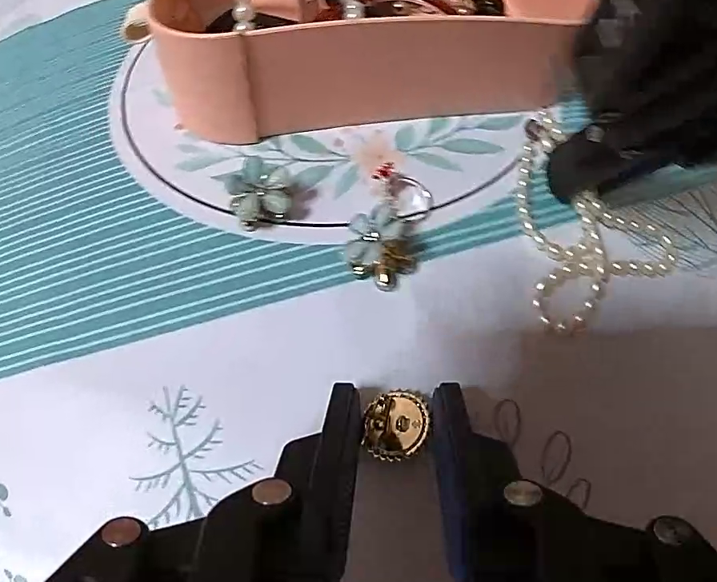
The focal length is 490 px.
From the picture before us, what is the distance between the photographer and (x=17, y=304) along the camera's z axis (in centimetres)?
14.2

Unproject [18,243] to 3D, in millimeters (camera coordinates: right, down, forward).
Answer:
(-129, -17, 154)

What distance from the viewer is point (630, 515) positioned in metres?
0.116

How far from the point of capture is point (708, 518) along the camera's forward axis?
4.46 inches

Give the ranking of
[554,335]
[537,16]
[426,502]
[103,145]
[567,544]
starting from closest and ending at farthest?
[567,544] → [426,502] → [554,335] → [103,145] → [537,16]

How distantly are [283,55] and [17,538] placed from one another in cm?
17.3

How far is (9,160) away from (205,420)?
0.152m

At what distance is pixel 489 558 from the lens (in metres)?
0.064

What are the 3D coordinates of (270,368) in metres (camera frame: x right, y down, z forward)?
(-0.025, 0.022, 0.136)

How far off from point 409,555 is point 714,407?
11.1 centimetres

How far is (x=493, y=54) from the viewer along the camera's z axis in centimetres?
15.7

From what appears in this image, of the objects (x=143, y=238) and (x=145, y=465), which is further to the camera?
(x=143, y=238)

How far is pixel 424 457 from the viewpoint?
126 mm

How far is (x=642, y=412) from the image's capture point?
0.130 metres

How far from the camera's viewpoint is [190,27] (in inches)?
7.25

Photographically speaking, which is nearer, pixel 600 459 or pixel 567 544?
pixel 567 544

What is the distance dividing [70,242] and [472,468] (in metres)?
0.150

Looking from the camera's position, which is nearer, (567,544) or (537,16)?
(567,544)

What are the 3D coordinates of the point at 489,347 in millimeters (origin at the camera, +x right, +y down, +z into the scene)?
(38, 17, 140)

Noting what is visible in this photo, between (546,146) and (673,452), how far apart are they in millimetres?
123

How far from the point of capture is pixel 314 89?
16.0cm

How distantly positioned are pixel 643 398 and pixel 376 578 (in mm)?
95

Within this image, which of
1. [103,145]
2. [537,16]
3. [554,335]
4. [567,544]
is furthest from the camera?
[537,16]
